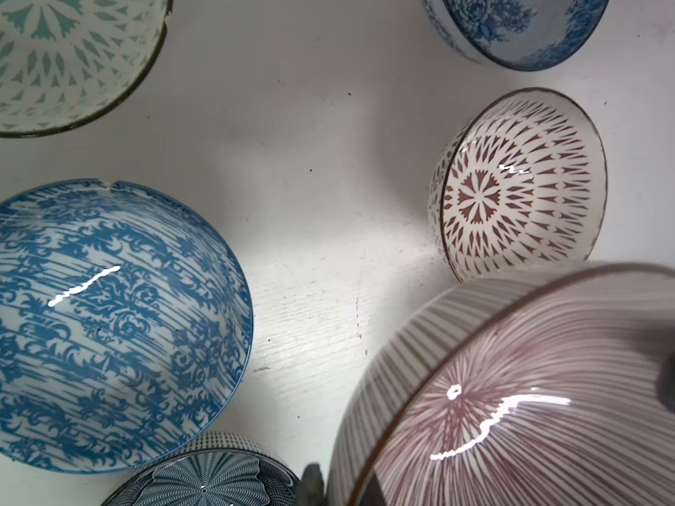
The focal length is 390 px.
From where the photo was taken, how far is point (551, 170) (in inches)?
9.66

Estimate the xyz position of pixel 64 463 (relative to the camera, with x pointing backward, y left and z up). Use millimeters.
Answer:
(-168, 116, -84)

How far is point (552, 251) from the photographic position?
0.807 feet

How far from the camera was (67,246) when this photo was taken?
18.8cm

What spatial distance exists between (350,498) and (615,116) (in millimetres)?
341

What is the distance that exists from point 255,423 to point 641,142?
35.4 centimetres

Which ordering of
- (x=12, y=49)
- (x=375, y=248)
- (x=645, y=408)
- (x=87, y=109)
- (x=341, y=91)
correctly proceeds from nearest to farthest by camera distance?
1. (x=645, y=408)
2. (x=87, y=109)
3. (x=12, y=49)
4. (x=341, y=91)
5. (x=375, y=248)

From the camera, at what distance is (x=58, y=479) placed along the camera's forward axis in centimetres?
22.1

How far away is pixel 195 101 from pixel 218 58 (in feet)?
0.079

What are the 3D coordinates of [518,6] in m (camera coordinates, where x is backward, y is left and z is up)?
(-0.242, -0.111, 0.141)

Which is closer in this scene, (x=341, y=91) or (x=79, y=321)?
(x=79, y=321)

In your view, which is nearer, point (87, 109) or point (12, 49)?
point (87, 109)

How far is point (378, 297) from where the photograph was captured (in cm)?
26.3

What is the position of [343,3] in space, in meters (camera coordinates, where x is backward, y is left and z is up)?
(-0.225, -0.003, 0.132)

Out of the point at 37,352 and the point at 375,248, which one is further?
the point at 375,248

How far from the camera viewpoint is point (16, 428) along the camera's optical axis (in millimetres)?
164

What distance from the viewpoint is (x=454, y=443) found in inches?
5.32

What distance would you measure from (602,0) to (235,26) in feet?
0.651

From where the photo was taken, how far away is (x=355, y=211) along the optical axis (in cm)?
24.8

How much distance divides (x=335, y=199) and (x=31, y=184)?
155 mm

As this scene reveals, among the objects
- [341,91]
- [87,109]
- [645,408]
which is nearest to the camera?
[645,408]

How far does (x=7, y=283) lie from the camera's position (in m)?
0.174

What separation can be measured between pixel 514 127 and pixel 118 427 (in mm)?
262
